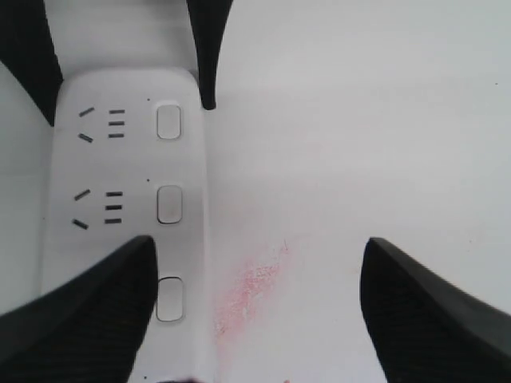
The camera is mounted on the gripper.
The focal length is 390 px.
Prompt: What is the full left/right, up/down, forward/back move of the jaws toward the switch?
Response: Left by 3.9 cm, down by 3.8 cm, forward by 4.4 cm.

